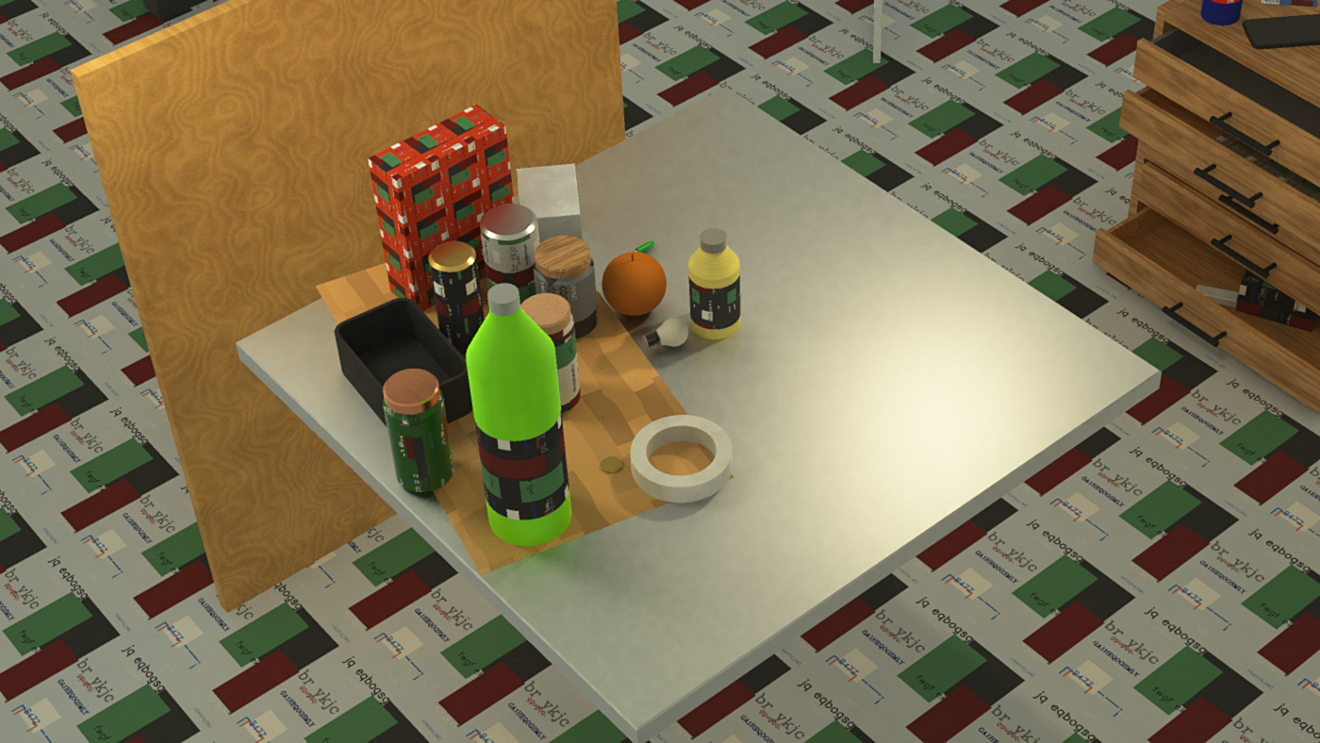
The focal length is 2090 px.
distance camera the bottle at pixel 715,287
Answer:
2.35 m.
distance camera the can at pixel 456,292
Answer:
2.33 m.
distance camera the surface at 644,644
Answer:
2.08 m.
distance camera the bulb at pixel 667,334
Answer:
2.38 m.
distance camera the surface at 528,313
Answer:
2.25 m.
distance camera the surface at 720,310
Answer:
2.38 m.
